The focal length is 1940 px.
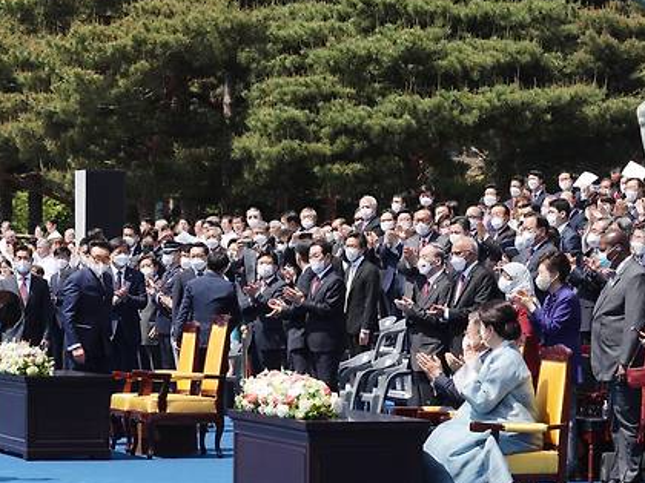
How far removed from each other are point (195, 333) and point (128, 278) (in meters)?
3.18

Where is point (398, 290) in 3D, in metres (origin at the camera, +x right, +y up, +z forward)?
(0.83, -0.54, 21.21)

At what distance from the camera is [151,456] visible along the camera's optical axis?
683 inches

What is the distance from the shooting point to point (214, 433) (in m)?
20.1

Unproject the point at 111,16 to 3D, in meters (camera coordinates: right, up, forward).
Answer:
(-4.42, 4.72, 40.58)

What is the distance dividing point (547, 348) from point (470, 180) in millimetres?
26906

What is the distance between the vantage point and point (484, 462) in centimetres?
1219

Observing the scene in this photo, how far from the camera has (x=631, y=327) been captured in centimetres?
1451

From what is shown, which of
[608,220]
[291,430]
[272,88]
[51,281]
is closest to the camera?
[291,430]

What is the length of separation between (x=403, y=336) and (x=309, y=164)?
61.6 ft

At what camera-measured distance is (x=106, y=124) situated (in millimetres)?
39074

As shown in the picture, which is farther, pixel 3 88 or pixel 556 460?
pixel 3 88

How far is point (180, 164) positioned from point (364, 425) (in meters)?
27.8

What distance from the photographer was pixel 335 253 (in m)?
20.1

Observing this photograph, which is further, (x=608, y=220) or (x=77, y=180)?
(x=77, y=180)

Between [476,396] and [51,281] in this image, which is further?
[51,281]

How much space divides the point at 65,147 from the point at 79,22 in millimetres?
2577

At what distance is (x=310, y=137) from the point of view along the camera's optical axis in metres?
37.4

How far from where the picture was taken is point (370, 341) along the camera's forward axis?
1984 centimetres

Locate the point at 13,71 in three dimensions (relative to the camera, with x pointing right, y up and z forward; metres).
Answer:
(-6.69, 3.68, 41.87)

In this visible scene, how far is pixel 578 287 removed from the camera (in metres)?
16.8

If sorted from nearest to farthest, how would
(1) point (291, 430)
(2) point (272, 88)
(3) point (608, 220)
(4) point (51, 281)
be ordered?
(1) point (291, 430) → (3) point (608, 220) → (4) point (51, 281) → (2) point (272, 88)

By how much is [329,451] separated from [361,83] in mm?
26147
